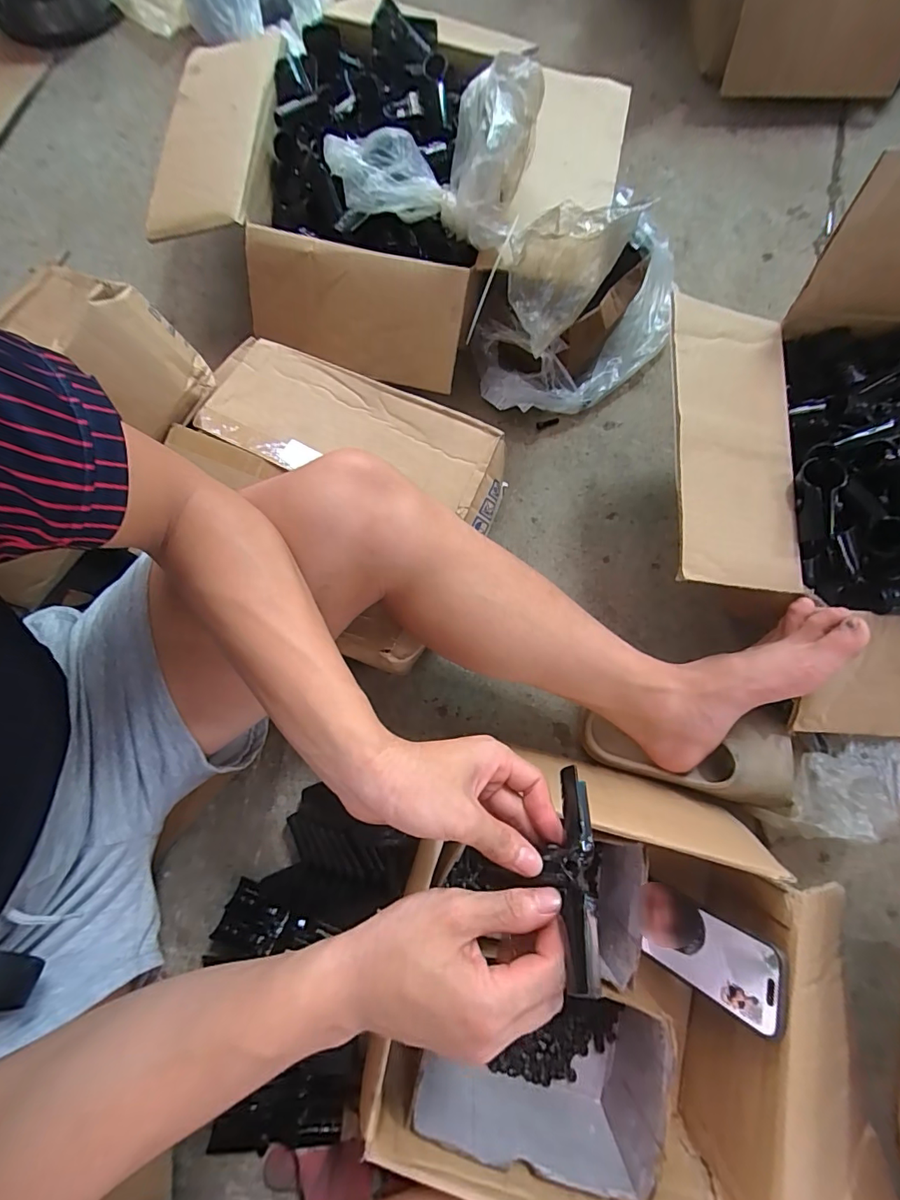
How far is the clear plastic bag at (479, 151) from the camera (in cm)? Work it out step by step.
Endpoints: (322, 150), (532, 150)
Actual size ≈ 22.1 cm
Size in pixels = 532 − 322 = 210 px
Focal length ≈ 460 px
Depth = focal length × actual size / size in pixels = 460 × 22.1 / 210 = 48.4 cm
